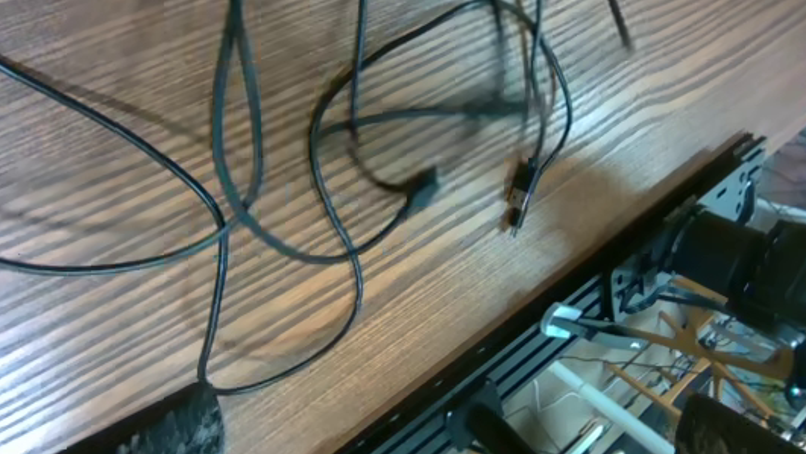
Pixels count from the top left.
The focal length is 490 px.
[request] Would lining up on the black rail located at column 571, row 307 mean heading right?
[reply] Yes.
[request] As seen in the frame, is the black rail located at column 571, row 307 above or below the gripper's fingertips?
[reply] Above.
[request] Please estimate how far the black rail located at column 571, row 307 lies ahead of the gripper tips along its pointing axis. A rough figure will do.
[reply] About 10 in.
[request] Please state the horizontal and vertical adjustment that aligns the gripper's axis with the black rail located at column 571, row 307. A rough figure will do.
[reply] Right by 4 in, down by 6 in.
